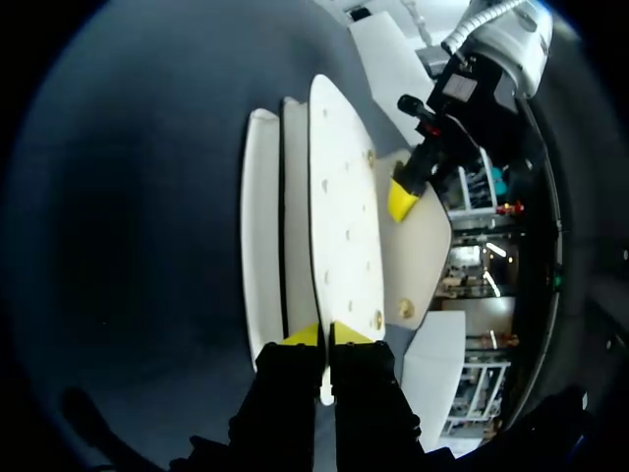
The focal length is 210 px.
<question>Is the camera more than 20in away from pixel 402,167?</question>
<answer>nope</answer>
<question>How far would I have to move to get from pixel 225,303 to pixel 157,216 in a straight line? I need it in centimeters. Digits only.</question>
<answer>6.4</answer>
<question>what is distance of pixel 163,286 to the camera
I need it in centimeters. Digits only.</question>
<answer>8.2</answer>
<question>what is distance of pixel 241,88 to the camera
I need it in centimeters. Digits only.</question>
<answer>12.1</answer>
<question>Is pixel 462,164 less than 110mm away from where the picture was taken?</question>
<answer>nope</answer>
